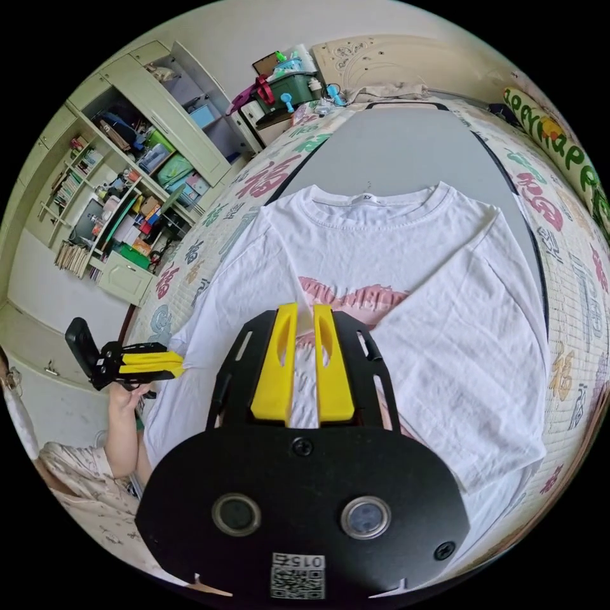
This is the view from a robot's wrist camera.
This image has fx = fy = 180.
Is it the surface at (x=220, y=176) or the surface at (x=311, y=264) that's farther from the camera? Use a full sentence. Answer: Checking the surface at (x=220, y=176) against the surface at (x=311, y=264), the farther from the camera turns out to be the surface at (x=220, y=176).
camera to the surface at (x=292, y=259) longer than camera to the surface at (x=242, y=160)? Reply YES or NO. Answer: NO.
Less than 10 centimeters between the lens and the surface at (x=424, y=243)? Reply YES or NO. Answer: NO.
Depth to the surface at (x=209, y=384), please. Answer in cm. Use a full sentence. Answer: The image puts the surface at (x=209, y=384) at a depth of 27.4 centimeters.
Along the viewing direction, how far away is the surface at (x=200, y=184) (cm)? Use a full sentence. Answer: The depth at the surface at (x=200, y=184) is 192.2 centimeters.
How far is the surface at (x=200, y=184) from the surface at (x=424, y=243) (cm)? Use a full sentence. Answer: distance from the surface at (x=200, y=184) to the surface at (x=424, y=243) is roughly 292.6 centimeters
